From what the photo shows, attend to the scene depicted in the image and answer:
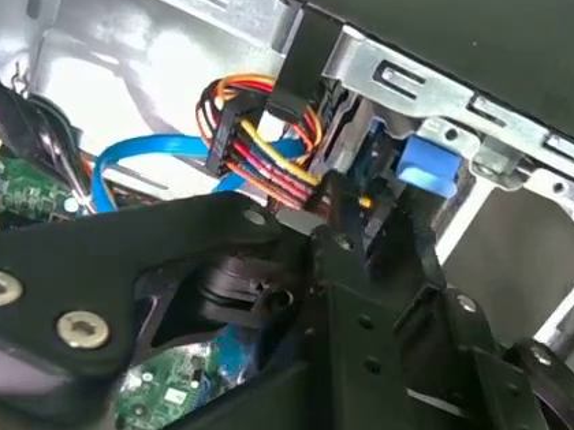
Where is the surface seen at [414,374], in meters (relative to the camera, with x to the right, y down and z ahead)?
(0.027, 0.034, 0.111)

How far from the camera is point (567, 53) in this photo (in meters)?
0.118

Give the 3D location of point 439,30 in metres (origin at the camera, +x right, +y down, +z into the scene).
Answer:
(0.033, -0.040, 0.118)

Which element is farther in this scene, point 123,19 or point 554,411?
point 123,19

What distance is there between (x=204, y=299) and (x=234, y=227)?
0.050 ft

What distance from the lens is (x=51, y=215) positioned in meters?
0.311

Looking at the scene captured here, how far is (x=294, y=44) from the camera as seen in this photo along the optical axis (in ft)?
0.409

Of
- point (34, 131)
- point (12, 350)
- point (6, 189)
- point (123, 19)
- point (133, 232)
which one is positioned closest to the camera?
point (12, 350)

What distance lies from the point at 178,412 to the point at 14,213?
0.175m

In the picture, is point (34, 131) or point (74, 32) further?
point (74, 32)

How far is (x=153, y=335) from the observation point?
9.4 centimetres

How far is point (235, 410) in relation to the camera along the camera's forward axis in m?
0.071

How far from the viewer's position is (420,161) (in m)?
0.146

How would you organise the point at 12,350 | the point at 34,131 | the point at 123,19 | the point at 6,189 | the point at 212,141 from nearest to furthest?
1. the point at 12,350
2. the point at 212,141
3. the point at 34,131
4. the point at 123,19
5. the point at 6,189

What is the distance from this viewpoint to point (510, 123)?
0.130 meters

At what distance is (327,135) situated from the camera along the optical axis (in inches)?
7.90

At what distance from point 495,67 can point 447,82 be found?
1.1 cm

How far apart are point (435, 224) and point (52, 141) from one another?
0.163m

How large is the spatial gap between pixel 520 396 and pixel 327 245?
48 millimetres

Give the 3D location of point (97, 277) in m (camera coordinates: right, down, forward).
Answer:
(-0.027, 0.009, 0.079)

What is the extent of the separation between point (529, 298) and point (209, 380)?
232 millimetres

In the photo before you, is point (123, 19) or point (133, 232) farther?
point (123, 19)

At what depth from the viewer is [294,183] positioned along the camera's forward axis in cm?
15.7
